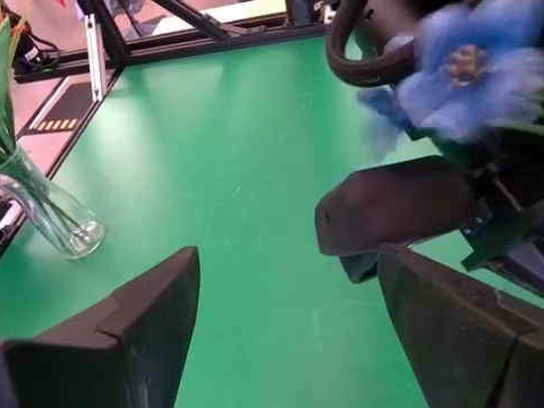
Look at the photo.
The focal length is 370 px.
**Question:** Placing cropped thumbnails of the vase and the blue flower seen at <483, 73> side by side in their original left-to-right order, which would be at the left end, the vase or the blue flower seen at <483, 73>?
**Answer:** the vase

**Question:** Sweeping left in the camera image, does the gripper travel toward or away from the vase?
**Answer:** toward

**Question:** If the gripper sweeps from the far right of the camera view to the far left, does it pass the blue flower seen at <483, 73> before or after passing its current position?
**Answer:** before

